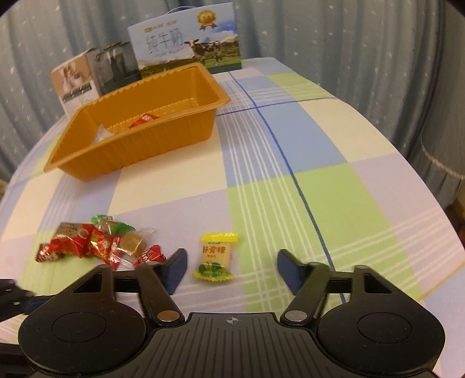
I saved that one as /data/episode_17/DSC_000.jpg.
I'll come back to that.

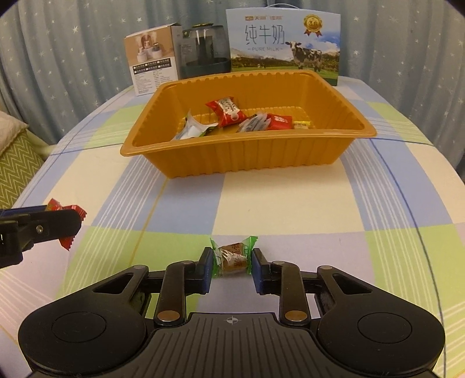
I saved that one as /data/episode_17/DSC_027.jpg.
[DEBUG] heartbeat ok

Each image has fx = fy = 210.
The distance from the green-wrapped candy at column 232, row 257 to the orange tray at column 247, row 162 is 12.6 centimeters.
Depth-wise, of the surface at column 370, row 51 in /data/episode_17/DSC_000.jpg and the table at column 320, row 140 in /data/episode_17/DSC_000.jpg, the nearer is the table at column 320, row 140 in /data/episode_17/DSC_000.jpg.
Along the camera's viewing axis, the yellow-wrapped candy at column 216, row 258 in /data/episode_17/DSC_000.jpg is 16.5 centimeters out.
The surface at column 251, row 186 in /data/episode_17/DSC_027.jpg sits 23.3 centimeters from the camera.
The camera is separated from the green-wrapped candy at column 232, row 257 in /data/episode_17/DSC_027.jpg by 13.8 centimeters.
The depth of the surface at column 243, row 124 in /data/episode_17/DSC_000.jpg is 31.3 centimeters.
